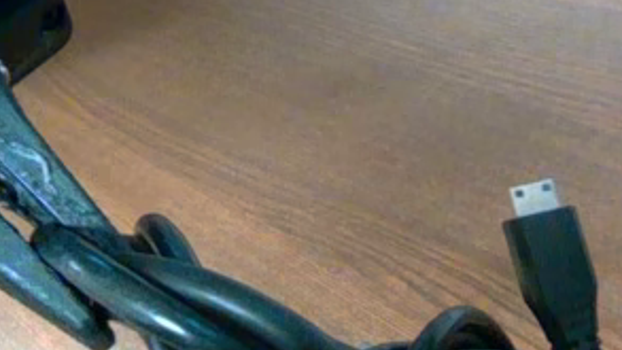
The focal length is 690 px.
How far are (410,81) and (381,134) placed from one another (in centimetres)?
5.5

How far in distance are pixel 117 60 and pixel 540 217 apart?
0.63 m

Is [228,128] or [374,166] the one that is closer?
[374,166]

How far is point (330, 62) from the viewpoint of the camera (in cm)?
59.7

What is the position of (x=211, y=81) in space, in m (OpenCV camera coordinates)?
(-0.092, -0.086, 0.636)

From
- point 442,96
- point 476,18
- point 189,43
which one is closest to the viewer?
point 442,96

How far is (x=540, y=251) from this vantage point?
0.484 ft

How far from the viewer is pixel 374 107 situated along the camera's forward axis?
0.55 m

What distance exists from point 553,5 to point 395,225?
0.23 metres

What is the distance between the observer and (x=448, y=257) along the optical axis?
1.443ft

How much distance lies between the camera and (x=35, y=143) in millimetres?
106

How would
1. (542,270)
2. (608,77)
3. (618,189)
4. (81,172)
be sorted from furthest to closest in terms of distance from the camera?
(81,172)
(608,77)
(618,189)
(542,270)

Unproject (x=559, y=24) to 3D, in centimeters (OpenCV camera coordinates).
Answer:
(18.8, -11.4, 53.6)

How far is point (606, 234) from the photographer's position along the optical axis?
0.41 meters

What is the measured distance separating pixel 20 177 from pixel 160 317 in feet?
0.11

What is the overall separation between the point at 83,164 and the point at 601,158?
432 mm

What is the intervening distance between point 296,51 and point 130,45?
0.673 feet

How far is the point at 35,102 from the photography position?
71.9 centimetres

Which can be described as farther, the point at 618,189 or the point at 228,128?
the point at 228,128

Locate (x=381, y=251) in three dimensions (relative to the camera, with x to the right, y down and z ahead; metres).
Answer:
(0.046, 0.051, 0.460)

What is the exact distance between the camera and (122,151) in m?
0.62

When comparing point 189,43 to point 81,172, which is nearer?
point 81,172

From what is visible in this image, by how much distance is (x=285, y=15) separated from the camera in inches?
26.06
